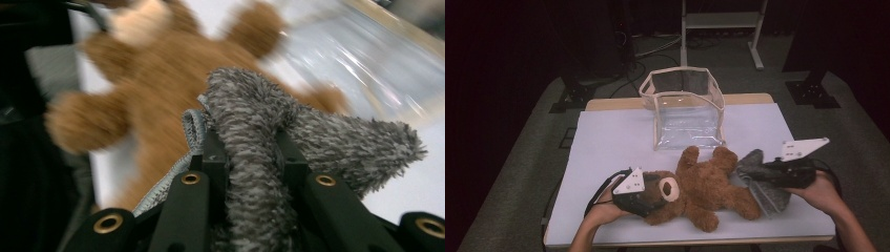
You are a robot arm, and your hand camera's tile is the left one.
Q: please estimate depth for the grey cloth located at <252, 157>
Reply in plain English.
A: Looking through the camera, the grey cloth located at <252, 157> is about 8.0 centimetres away.
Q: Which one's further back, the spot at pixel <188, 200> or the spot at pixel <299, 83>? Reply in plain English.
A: Comparing how far the spot at pixel <188, 200> and the spot at pixel <299, 83> are from the camera, the farther is the spot at pixel <299, 83>.
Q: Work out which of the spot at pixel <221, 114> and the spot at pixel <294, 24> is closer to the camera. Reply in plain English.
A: In the comparison between the spot at pixel <221, 114> and the spot at pixel <294, 24>, the closer to the camera is the spot at pixel <221, 114>.
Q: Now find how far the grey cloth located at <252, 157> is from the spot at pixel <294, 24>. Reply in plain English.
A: The real-world distance between the spot at pixel <294, 24> and the grey cloth located at <252, 157> is approximately 40.3 centimetres.
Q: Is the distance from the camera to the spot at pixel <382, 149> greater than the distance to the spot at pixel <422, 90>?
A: No
